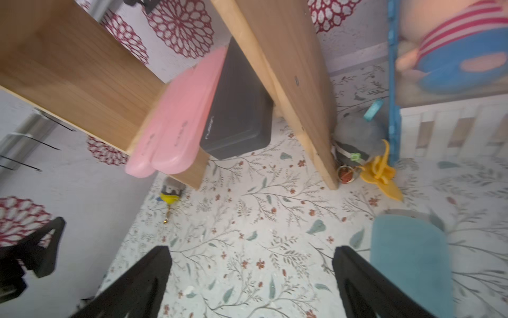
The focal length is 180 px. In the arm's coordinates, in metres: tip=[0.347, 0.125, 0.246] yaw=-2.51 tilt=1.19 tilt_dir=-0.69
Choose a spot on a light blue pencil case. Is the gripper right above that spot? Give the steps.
Light blue pencil case: at (409, 261)
Where the gripper would land: (339, 287)
Error right in the picture ≈ 0.092 m
Error up in the picture ≈ 0.023 m
Picture right, in the arm's axes = (cos(yaw), sin(yaw)) = (cos(-2.51), sin(-2.51)) = (-0.807, -0.590)
Picture up, in the arm's axes = (-sin(yaw), cos(yaw)) = (0.590, -0.807)
Move = error right × picture right + error up × picture up = 0.092 × (-0.807, -0.590) + 0.023 × (0.590, -0.807) = (-0.061, -0.073) m
Goal = tip + move = (0.347, 0.125) + (-0.061, -0.073) = (0.286, 0.052) m
Distance to move = √((-0.061)² + (-0.073)²) = 0.095 m
Lined up (within 0.02 m)? 0.095 ≥ 0.02, so no
